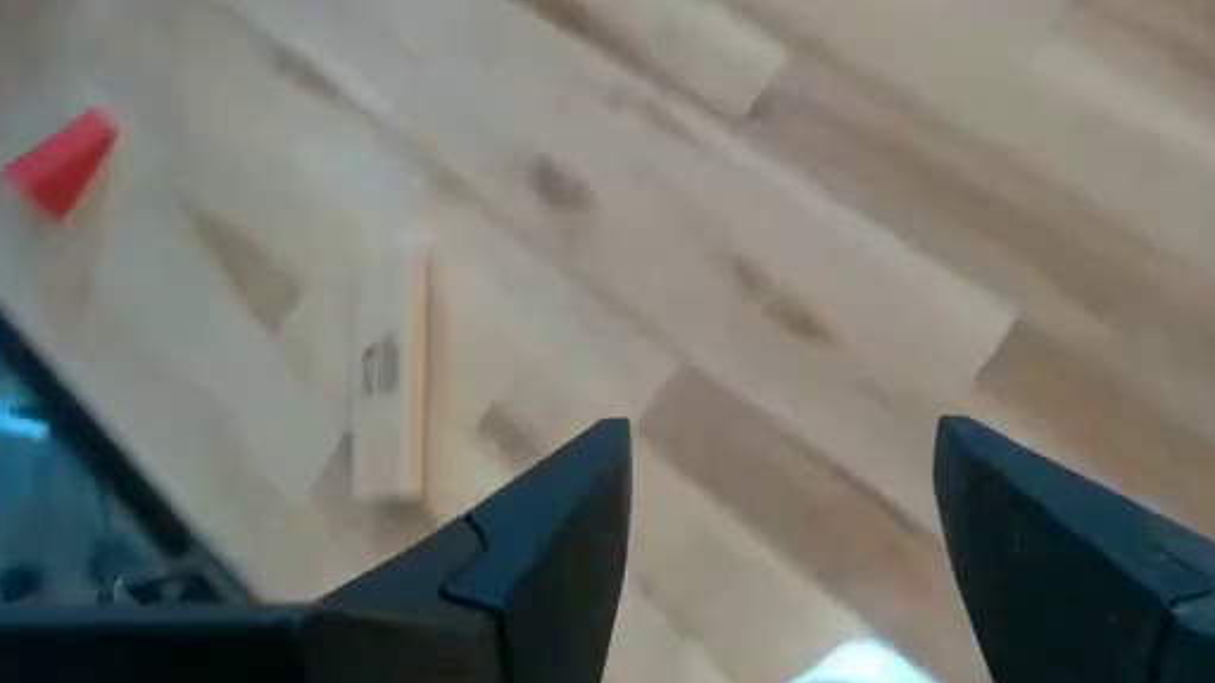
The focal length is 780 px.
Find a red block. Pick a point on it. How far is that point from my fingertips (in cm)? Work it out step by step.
Where the fingertips would meet: at (792, 448), depth ≈ 10.9 cm
Red block: at (63, 158), depth ≈ 44.4 cm
Ahead = object depth - fingertip depth = 44.4 - 10.9 = 33.5 cm
Right of the fingertips ≈ -39.1 cm
Down from the fingertips ≈ -11.0 cm
Total distance = sqrt(ahead^2 + right^2 + down^2) = sqrt(33.5^2 + (-39.1)^2 + (-11.0)^2) = 52.7 cm
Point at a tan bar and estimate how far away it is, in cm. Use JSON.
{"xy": [391, 372], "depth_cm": 36.0}
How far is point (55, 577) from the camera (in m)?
0.409
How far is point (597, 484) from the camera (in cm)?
8.3
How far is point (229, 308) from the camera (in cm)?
41.1
